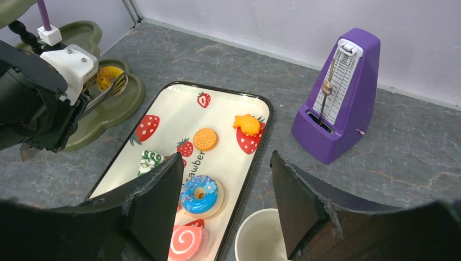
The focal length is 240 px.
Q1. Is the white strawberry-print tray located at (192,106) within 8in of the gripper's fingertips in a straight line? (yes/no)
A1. no

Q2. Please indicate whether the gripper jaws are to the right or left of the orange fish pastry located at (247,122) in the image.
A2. left

